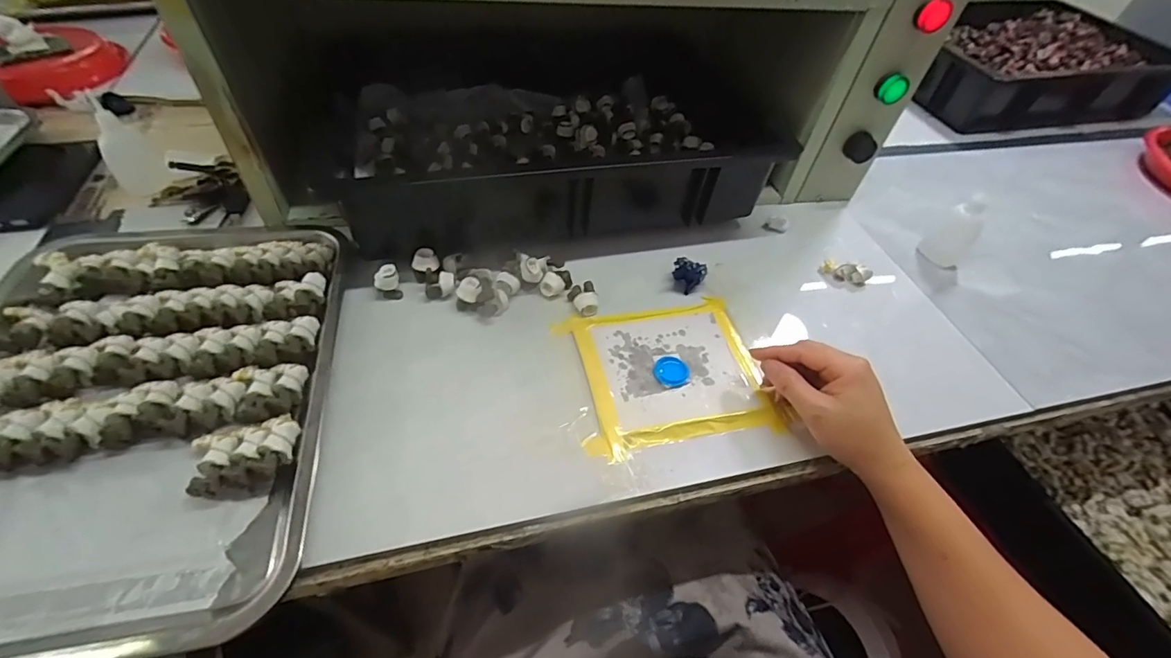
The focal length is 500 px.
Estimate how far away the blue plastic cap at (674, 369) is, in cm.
42.1
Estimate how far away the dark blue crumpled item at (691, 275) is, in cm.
49.2
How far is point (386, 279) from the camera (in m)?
0.441
